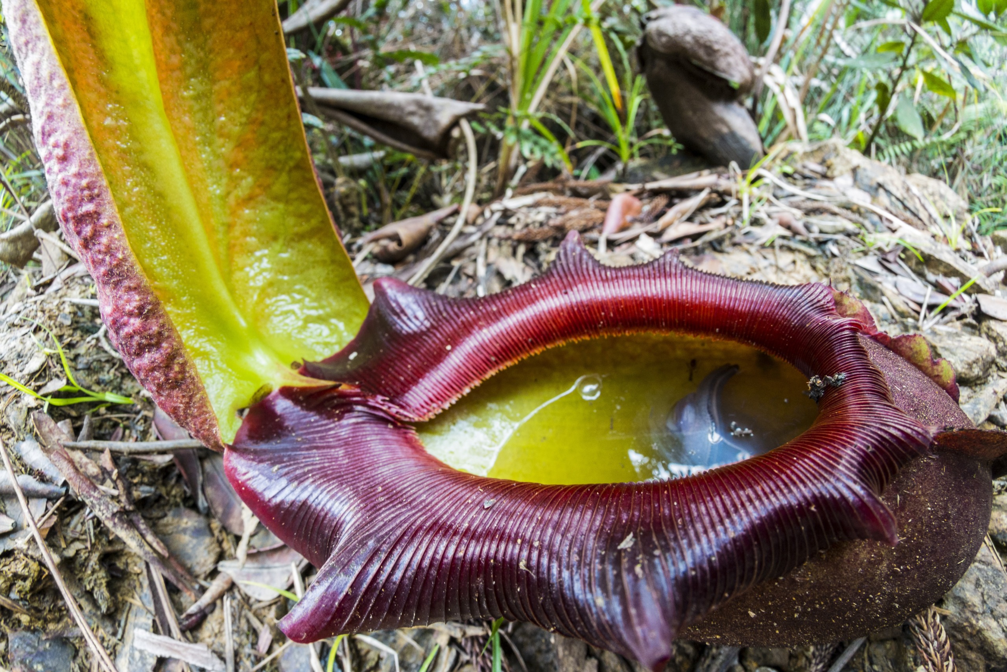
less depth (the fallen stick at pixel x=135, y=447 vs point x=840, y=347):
point x=840, y=347
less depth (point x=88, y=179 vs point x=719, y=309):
point x=88, y=179
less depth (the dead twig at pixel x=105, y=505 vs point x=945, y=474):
point x=945, y=474
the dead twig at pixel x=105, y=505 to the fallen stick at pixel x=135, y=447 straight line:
1 in
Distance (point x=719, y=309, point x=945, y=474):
3 in
